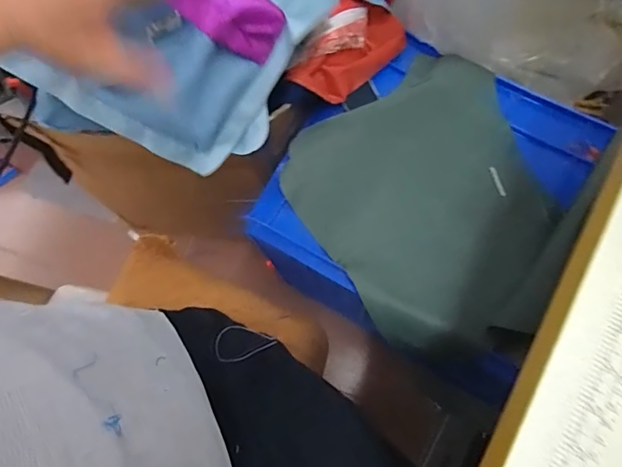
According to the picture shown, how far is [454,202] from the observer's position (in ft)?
1.985

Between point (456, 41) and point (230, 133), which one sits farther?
point (456, 41)

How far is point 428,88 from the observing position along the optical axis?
627 millimetres

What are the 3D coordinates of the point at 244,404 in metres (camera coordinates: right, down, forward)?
(-0.062, 0.160, 0.433)

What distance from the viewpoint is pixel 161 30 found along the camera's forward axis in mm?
438

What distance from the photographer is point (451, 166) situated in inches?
24.22

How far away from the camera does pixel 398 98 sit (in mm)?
629

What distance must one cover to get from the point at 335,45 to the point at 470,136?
216 millimetres

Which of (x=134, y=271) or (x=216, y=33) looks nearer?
(x=216, y=33)

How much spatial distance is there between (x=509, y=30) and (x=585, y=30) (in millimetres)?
222

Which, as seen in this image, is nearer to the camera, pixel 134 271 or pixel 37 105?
pixel 37 105

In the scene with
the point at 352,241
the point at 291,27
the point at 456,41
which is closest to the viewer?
the point at 291,27

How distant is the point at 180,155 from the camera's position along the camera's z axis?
0.531m

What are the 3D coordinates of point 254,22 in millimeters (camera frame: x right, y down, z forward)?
(-54, -200, 437)

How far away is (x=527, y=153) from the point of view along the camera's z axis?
610mm

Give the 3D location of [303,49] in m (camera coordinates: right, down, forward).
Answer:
(-0.010, -0.225, 0.566)

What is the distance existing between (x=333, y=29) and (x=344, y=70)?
0.050 m

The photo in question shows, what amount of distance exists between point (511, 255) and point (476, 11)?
0.341 m

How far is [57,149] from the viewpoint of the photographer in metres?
0.681

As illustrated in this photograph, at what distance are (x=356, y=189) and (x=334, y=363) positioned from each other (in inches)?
20.65

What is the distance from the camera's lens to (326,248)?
58.5 cm

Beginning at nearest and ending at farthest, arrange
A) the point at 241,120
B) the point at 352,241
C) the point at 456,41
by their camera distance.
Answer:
1. the point at 241,120
2. the point at 352,241
3. the point at 456,41

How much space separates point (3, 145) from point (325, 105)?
98.8 centimetres
